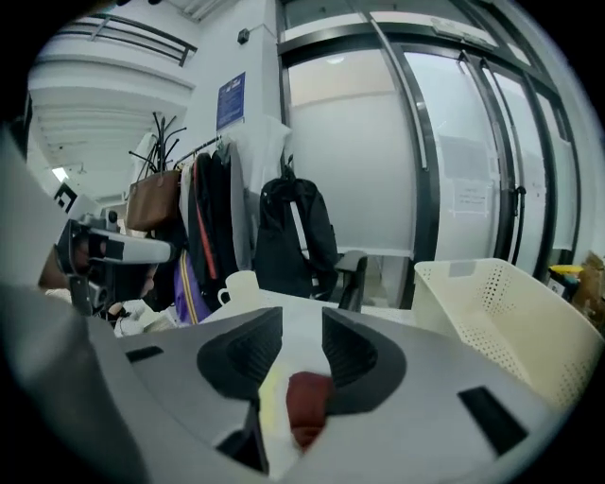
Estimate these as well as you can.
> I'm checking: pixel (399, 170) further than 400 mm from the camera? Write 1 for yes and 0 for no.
1
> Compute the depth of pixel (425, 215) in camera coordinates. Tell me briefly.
From where the picture was taken, pixel (425, 215) is about 754 mm away.
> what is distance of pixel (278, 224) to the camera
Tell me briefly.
The estimated depth of pixel (278, 224) from the camera is 492 mm.
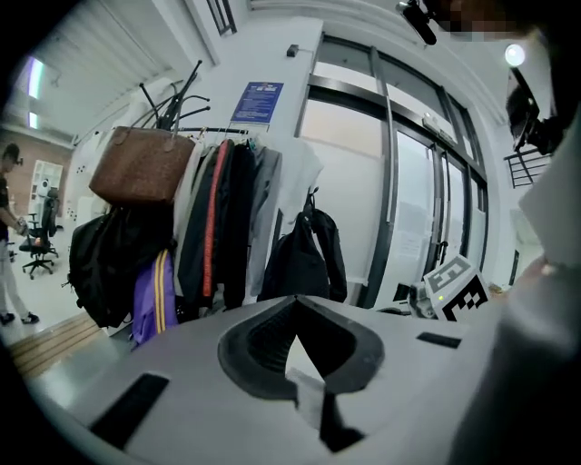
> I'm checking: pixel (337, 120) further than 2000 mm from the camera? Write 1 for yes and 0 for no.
0
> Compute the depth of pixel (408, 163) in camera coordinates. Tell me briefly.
From where the picture was taken, pixel (408, 163) is about 1135 mm away.
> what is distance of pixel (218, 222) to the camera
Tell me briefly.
The estimated depth of pixel (218, 222) from the camera is 459 mm.
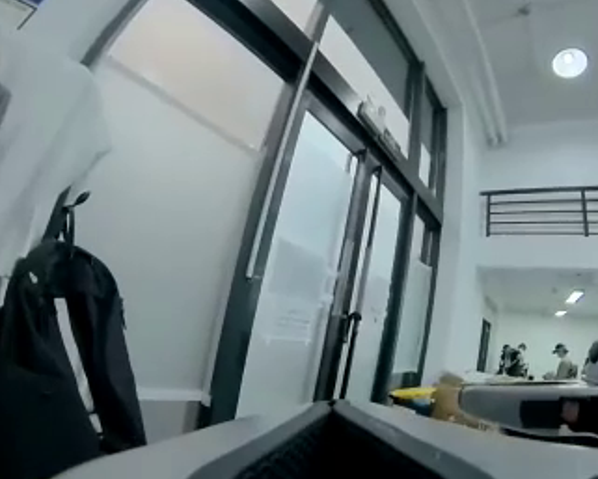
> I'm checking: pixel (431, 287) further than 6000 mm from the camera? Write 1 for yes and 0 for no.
0
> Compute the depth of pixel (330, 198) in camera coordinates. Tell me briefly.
From where the picture was taken, pixel (330, 198) is about 1840 mm away.
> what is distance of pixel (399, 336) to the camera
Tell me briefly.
The estimated depth of pixel (399, 336) from the camera is 2525 mm.
